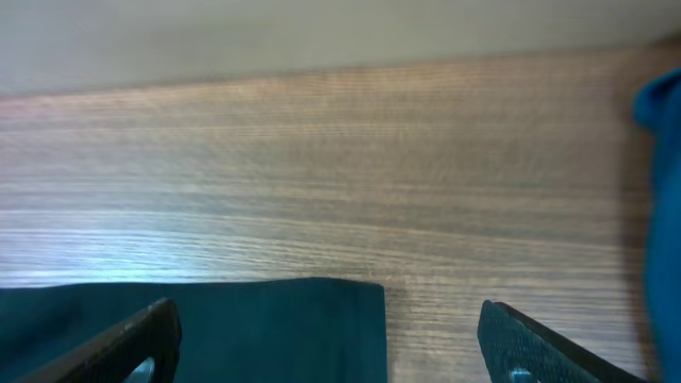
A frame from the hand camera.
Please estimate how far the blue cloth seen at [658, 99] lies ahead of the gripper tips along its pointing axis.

4.9 inches

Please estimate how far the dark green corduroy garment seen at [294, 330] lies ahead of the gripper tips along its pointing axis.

2.5 inches

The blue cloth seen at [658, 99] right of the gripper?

yes

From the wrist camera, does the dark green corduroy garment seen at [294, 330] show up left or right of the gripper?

left

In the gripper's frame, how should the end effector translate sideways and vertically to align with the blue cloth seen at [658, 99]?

7.0 inches right; 1.5 inches up

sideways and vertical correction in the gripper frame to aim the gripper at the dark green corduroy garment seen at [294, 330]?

0.9 inches left; 2.8 inches down

